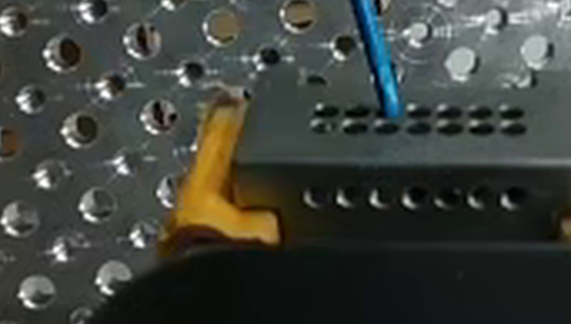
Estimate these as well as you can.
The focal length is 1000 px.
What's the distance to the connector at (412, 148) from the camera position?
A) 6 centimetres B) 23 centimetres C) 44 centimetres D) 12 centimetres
D) 12 centimetres
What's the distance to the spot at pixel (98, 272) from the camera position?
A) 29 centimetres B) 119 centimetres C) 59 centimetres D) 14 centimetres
A) 29 centimetres
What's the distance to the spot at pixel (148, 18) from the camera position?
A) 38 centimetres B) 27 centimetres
B) 27 centimetres
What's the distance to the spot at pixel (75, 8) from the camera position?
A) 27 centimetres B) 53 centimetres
A) 27 centimetres
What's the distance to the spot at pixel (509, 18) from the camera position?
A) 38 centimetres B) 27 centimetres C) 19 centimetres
B) 27 centimetres
